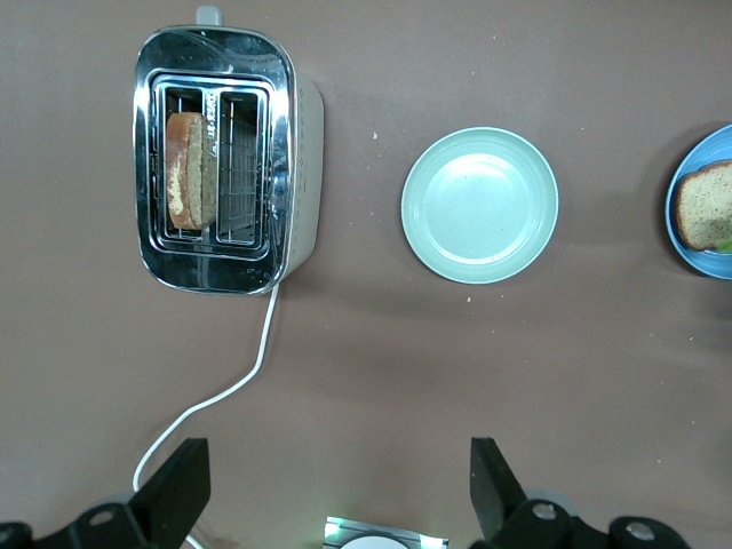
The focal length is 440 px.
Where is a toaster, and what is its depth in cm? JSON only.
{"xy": [235, 77], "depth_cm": 39.4}
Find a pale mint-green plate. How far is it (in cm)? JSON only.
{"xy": [482, 195], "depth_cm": 57.6}
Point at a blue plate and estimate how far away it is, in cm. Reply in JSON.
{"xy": [715, 149], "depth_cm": 54.9}
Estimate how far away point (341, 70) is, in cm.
56.1
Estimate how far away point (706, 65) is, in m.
0.537
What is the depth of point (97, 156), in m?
0.600
